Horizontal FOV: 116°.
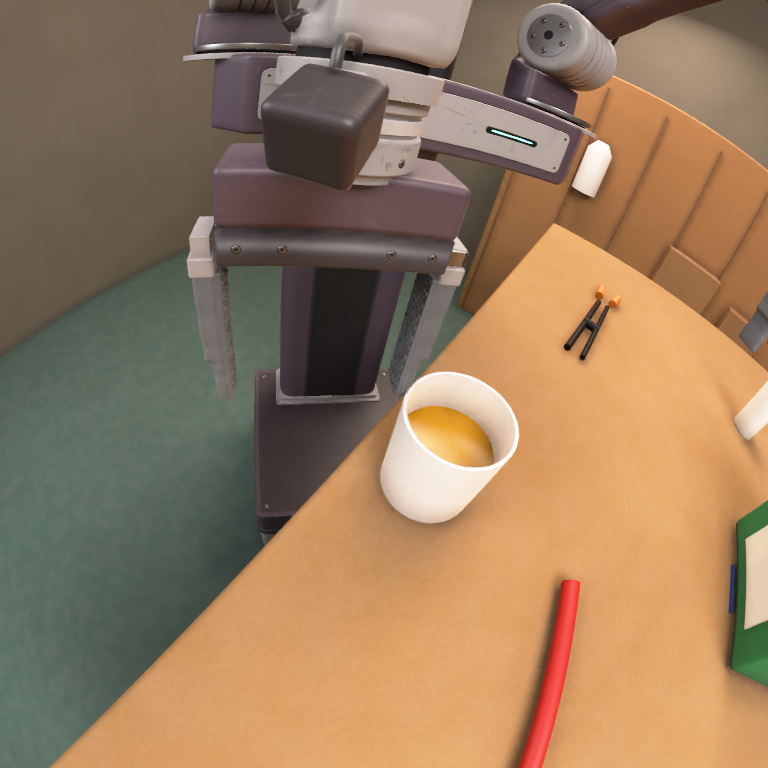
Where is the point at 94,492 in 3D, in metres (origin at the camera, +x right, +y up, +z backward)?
(-0.867, -0.325, -0.870)

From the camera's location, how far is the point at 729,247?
0.959 metres

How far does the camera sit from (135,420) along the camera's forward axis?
107.0 centimetres

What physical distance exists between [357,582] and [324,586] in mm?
25

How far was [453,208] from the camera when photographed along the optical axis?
155mm

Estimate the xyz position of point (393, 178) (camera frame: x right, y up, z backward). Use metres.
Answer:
(0.004, 0.085, -0.141)

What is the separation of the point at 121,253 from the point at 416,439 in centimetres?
188.8

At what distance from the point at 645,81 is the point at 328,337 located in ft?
5.948

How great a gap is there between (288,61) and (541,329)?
517mm

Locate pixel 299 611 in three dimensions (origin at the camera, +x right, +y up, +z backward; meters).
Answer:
(-0.060, -0.161, -0.230)

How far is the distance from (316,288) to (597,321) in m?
0.532

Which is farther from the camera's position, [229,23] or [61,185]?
[61,185]

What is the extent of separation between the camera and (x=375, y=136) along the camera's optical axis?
0.268 feet

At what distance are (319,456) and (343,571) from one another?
2.048ft

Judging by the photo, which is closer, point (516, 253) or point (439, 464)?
point (439, 464)

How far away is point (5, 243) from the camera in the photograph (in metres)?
0.878

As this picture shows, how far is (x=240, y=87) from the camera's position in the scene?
24.8 cm

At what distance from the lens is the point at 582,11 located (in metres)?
0.243

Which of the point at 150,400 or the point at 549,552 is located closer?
the point at 549,552

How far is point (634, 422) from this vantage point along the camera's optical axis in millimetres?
439

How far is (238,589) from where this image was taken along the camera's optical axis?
0.230 meters

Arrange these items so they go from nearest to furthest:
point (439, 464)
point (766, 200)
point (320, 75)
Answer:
point (320, 75), point (439, 464), point (766, 200)

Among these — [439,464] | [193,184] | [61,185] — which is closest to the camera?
[439,464]
